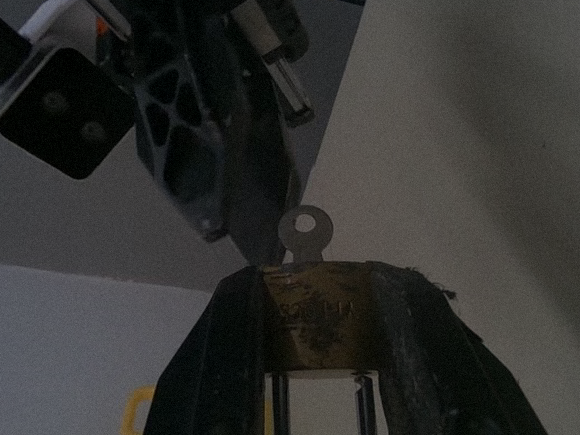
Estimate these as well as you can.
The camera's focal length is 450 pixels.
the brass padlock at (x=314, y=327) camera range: 0.086m
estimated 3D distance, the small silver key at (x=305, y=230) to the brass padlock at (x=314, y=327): 0.030m
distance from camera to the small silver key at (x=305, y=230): 0.109m
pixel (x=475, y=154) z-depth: 0.253m
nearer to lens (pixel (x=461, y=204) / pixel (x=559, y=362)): Pixel (x=559, y=362)
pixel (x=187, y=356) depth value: 0.070m
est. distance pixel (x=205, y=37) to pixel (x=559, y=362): 0.177m
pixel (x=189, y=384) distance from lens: 0.063m
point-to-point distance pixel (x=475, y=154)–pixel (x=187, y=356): 0.227m
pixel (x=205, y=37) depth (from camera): 0.099m
